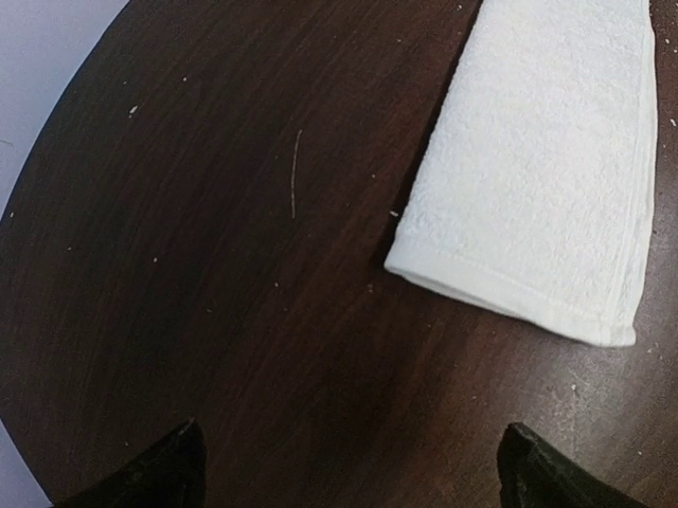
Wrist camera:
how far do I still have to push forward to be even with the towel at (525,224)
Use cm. 9.2 centimeters.
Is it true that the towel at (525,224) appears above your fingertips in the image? Yes.
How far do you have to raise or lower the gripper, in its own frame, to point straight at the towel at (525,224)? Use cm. Move the gripper 3.8 centimeters up.
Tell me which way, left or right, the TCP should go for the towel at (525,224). Right, as far as I can tell.
